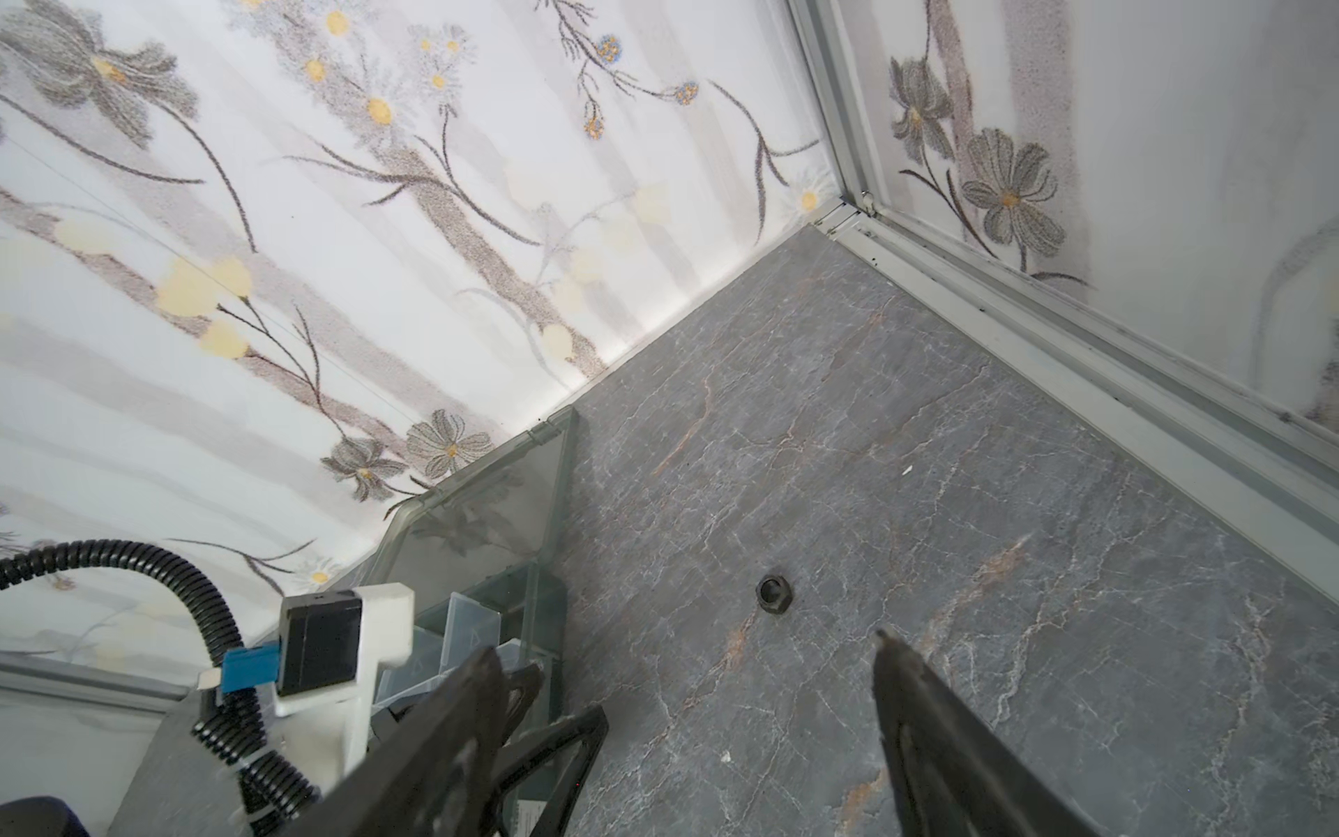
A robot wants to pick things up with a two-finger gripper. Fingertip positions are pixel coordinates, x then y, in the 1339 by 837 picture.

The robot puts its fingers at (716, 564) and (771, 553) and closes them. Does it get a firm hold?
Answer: No

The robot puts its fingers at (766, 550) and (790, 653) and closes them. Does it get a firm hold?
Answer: Yes

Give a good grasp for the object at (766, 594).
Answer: [[755, 627], [797, 569]]

